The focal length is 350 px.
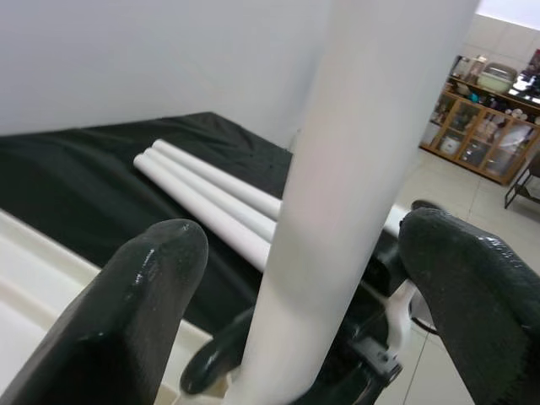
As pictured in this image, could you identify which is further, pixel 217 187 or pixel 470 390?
pixel 217 187

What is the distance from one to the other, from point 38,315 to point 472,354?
0.353m

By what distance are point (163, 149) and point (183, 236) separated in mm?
553

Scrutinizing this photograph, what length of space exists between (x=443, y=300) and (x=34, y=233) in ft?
1.350

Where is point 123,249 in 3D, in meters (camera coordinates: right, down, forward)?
(-0.033, 0.010, 0.075)

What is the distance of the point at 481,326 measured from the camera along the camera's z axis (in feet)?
0.229

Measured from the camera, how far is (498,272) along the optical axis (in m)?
0.067

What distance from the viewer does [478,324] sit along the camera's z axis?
0.071 metres

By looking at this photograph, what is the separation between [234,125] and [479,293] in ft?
2.672

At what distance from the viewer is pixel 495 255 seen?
70mm

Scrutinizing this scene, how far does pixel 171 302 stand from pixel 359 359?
12.7 centimetres

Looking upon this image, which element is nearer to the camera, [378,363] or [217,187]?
[378,363]

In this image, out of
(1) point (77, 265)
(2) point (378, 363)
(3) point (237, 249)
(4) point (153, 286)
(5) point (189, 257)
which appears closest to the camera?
(4) point (153, 286)

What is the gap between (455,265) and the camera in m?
0.077

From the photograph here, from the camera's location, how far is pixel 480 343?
0.230 ft

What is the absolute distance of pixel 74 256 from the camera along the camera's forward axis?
0.351 m

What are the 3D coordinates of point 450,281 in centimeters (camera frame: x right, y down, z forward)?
(4.1, 1.8, 8.0)

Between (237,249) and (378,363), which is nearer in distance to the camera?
(378,363)

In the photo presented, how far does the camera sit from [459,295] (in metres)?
0.077

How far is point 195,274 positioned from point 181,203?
437mm

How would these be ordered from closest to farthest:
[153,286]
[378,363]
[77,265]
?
[153,286], [378,363], [77,265]

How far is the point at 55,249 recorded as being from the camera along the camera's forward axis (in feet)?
1.161

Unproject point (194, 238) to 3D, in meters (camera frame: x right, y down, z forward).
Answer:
(-0.021, 0.010, 0.094)
